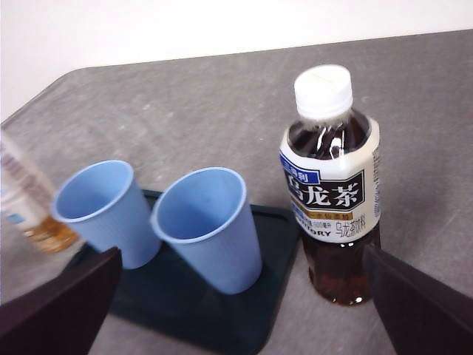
If the camera rolled a half turn around its lens axis, which side of the image would the bottle located at x=329, y=154 be on, left or right? Left
If the two vertical halves of the frame changed places, would the bottle located at x=329, y=154 be found to the left of the centre line? Yes
